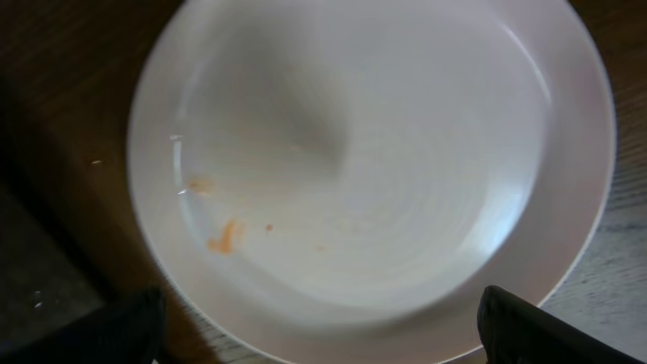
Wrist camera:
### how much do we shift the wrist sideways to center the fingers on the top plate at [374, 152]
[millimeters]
Right 24 mm.

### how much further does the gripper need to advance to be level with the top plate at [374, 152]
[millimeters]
Roughly 71 mm.

